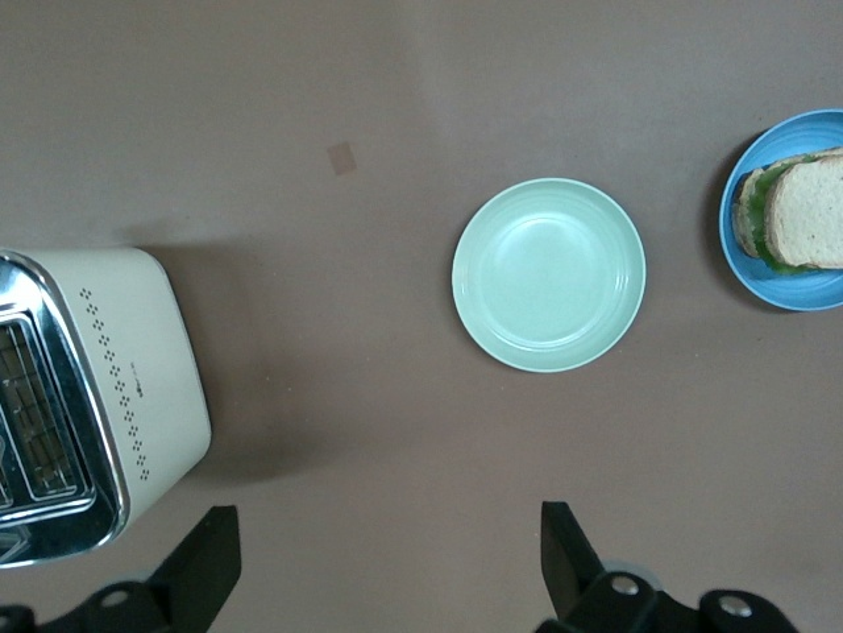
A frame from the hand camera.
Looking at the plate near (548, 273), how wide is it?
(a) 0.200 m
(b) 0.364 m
a
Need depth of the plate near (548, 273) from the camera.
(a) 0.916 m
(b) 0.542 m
b
